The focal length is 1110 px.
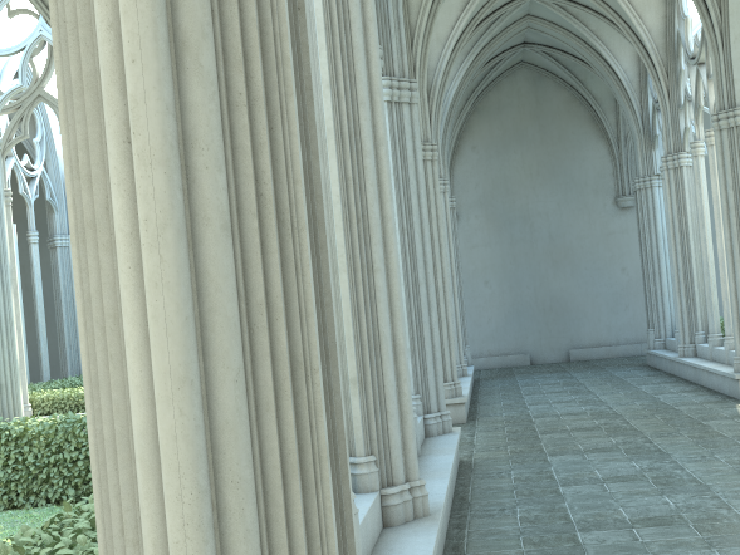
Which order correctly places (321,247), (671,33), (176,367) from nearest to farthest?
(176,367) → (321,247) → (671,33)

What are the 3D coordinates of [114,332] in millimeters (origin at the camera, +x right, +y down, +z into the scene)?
(-726, 156, 3176)

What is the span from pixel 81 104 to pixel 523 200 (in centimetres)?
2595

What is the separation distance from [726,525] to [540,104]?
22.1 m

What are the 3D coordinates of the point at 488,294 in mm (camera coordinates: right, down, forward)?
(3051, 441, 28741)

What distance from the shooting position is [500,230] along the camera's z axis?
1132 inches

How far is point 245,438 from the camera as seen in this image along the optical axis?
3.06 meters

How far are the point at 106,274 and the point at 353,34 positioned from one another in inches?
163

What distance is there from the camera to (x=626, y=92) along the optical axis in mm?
23842

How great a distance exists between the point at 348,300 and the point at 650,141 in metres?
18.1

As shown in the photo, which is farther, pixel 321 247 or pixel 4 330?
pixel 4 330

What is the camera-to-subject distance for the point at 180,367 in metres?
2.96

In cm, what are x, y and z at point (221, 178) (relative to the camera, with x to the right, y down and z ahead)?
(-41, -27, 309)

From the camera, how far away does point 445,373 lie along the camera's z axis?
16.1 m

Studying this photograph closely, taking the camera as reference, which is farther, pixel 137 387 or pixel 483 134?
pixel 483 134

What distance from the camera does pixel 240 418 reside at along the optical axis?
10.0ft

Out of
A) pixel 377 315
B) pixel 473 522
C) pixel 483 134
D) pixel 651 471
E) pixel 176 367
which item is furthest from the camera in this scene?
pixel 483 134

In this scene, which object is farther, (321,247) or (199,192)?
(321,247)

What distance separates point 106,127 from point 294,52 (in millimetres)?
774

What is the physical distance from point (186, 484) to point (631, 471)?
310 inches

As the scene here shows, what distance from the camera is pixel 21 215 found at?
30099 mm

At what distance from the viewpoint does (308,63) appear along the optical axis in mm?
3658

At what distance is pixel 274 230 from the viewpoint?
3.17 m
